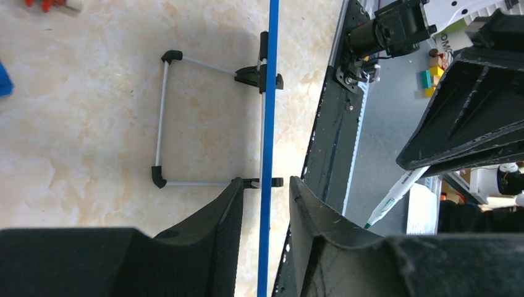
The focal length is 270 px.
Q: How far ahead of your fingertips is the marker, counting only the way the gripper faces? Answer in inches.
A: 1.0 inches
Q: Is the marker left or right of the gripper, and by how much? Answer in inches.
A: 4.1 inches to the right
